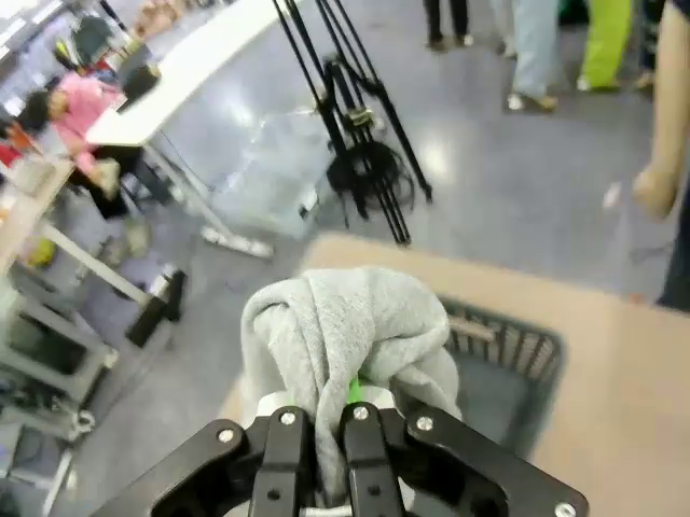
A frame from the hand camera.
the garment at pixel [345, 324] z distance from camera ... 122 mm
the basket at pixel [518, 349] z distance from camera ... 335 mm
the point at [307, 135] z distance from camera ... 2130 mm
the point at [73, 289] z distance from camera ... 2343 mm
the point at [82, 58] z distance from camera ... 3959 mm
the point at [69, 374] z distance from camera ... 1632 mm
